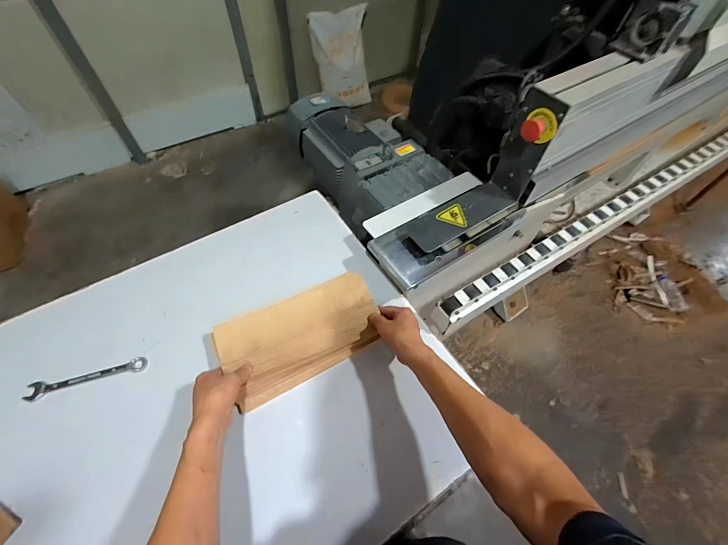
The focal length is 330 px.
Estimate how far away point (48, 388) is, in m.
0.60
